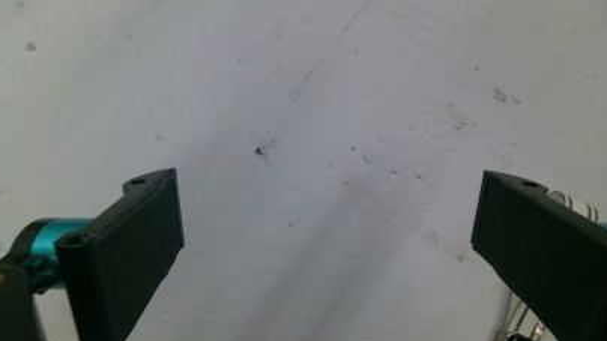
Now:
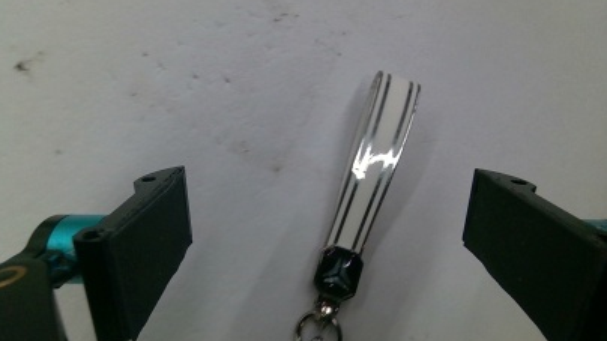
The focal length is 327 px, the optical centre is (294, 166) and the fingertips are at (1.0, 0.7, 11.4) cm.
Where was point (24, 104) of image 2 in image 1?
[263, 183]
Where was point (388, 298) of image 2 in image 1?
out of view
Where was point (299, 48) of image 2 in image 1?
[476, 155]
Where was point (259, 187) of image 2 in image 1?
[447, 272]
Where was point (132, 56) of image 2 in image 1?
[344, 149]
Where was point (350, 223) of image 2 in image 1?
[531, 314]
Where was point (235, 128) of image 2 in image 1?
[427, 220]
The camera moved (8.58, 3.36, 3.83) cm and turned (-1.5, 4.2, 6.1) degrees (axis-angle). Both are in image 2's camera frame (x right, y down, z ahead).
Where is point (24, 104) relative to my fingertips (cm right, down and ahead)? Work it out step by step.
Same point in image 1: (263, 183)
Lens distortion: small
Without the rotation = (263, 183) rotated by (1.5, -4.2, -6.1) degrees = (240, 179)
Disparity in x = 240 - 24 = 216 px
Pixels from centre = 240 - 294 = -54 px
Depth = (focal length * move right - pixels from centre * move ahead) / disparity = (327 * 8.58 - (-54) * 3.83) / 216 = (2805.66 - (-206.82)) / 216 = 3012.48 / 216 = 13.9 cm
Right of the camera = (x - centre x) * depth / focal length = (24 - 294) * 13.9 / 327 = -11.5 cm
Down from the camera = (y - centre y) * depth / focal length = (104 - 166) * 13.9 / 327 = -2.6 cm
Offset = (right, down, depth) - fingertips = (-11.5, -2.6, 13.9) - (1.0, 0.7, 11.4) = (-12.5, -3.3, 2.5) cm
Would the fingertips close on that exact spot? no
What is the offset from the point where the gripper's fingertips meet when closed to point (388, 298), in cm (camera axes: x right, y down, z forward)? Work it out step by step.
Same point in image 1: out of view, so can't triangulate
Depth by eye: about 12.8 cm
Right of the camera = (x - centre x) * depth / focal length = (388 - 294) * 12.8 / 327 = 3.7 cm
Down from the camera = (y - centre y) * depth / focal length = (298 - 166) * 12.8 / 327 = 5.2 cm
Offset = (right, down, depth) - fingertips = (3.7, 5.2, 12.8) - (1.0, 0.7, 11.4) = (2.7, 4.5, 1.4) cm
Would the fingertips close on that exact spot? no
